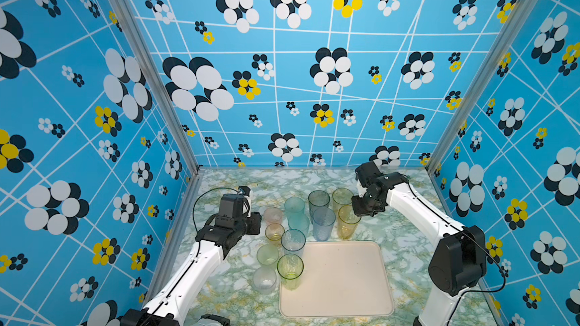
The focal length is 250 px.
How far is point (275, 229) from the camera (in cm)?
96.2
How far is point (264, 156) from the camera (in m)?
1.228
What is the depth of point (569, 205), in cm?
62.9
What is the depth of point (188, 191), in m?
1.194
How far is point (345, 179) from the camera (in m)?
1.186
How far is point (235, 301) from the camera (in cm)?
83.8
